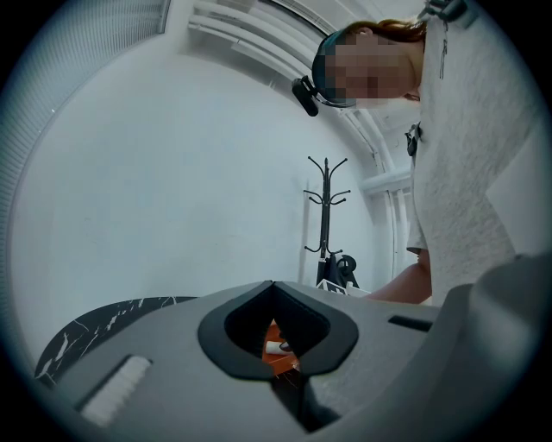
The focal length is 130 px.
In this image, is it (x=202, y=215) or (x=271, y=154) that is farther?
(x=271, y=154)

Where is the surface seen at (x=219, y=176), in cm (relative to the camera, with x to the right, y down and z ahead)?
(-32.2, -25.0, 71.4)

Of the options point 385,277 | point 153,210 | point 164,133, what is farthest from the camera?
point 385,277

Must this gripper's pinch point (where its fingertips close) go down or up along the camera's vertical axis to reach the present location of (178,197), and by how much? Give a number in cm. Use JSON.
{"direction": "up", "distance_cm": 16.6}

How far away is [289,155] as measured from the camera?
1.03 m

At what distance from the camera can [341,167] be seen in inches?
59.09

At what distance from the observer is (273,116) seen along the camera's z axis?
40.32 inches

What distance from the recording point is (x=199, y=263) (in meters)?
0.59

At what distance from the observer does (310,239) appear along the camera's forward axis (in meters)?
1.01

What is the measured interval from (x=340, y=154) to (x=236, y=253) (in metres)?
1.75

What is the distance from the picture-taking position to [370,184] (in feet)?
5.26

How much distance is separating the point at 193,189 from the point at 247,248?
1.470ft

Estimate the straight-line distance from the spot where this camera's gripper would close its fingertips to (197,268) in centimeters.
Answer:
65.2

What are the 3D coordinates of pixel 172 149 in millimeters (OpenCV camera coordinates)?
(-577, -395, 580)

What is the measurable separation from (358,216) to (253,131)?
5.089 feet

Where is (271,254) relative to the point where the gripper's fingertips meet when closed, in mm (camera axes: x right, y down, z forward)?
(-27, 172, 703)

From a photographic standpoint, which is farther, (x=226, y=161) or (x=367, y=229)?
(x=367, y=229)

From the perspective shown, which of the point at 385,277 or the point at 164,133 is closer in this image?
the point at 164,133

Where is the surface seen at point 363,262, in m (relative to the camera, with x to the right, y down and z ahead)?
(1.170, 0.566, 1.467)

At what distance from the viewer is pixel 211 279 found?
61.1cm

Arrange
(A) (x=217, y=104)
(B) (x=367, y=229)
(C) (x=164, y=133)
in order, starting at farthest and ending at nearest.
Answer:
(B) (x=367, y=229), (A) (x=217, y=104), (C) (x=164, y=133)

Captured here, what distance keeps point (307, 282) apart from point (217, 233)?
745mm

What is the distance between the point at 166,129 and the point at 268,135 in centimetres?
74.1

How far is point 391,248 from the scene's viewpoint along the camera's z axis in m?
1.35

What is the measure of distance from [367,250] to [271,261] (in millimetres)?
1554

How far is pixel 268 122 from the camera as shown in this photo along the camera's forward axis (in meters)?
0.98

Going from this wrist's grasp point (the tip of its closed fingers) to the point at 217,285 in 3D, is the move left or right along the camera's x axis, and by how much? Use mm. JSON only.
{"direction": "left", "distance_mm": 310}
